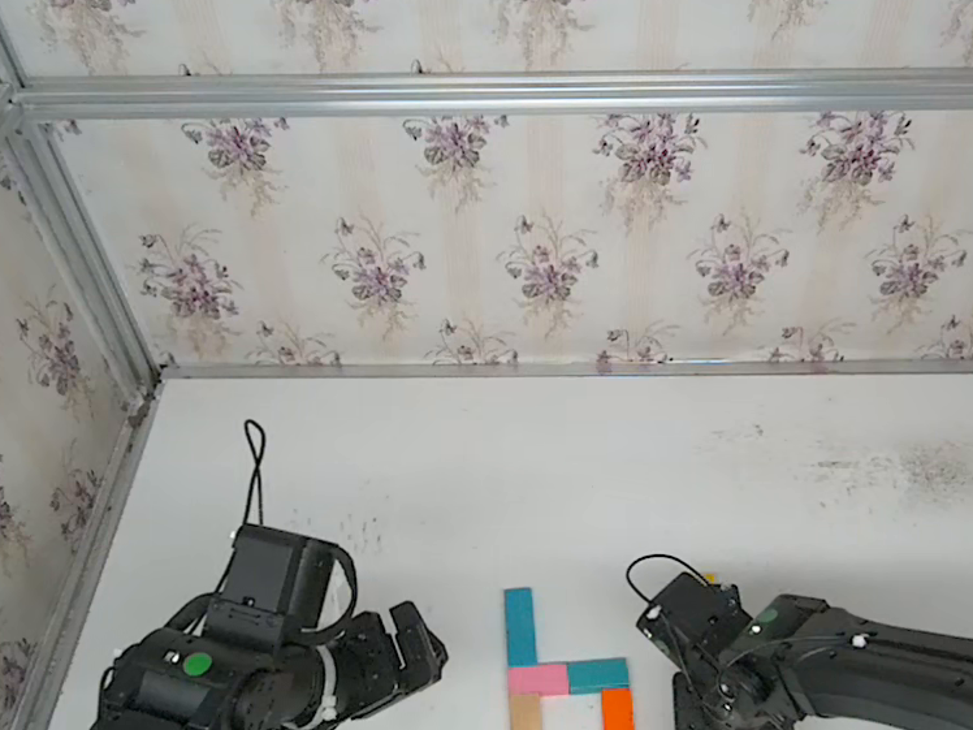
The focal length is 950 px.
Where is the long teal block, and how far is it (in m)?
(522, 649), 0.969 m
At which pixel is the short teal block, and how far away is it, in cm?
(587, 677), 94.2 cm
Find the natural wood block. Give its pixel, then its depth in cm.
(526, 722), 91.6 cm
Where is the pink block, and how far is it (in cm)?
(543, 679), 94.2 cm
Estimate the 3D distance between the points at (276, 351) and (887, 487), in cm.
78.7
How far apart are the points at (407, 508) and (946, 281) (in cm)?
71.8
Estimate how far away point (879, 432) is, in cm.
117.3
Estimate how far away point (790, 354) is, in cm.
126.5
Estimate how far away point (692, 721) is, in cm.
82.3
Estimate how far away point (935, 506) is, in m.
1.100
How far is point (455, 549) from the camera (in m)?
1.055
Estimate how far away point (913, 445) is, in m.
1.158
